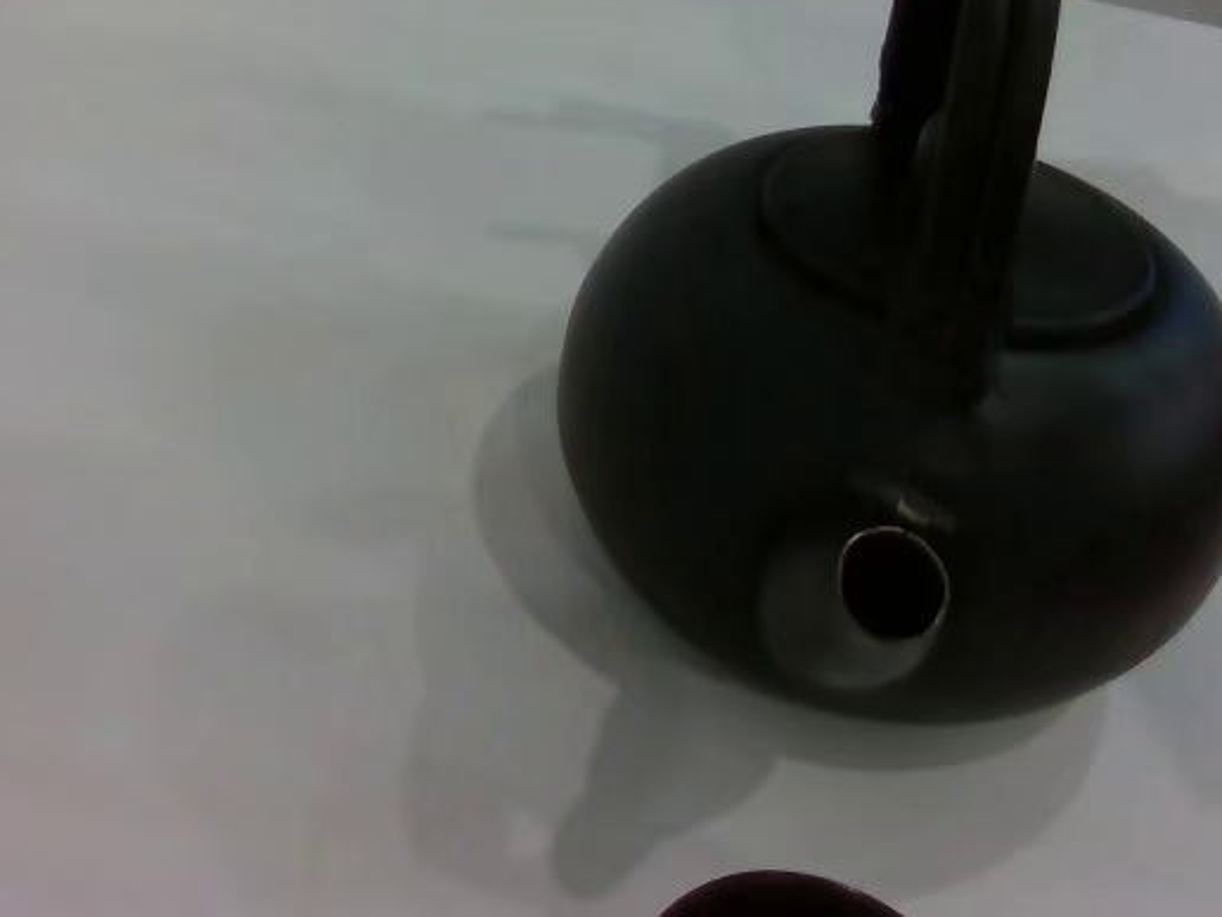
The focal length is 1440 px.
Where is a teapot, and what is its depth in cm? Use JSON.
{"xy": [912, 420], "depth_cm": 23.6}
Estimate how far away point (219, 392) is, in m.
0.35
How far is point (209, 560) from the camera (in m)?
0.30
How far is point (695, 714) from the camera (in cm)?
28.1
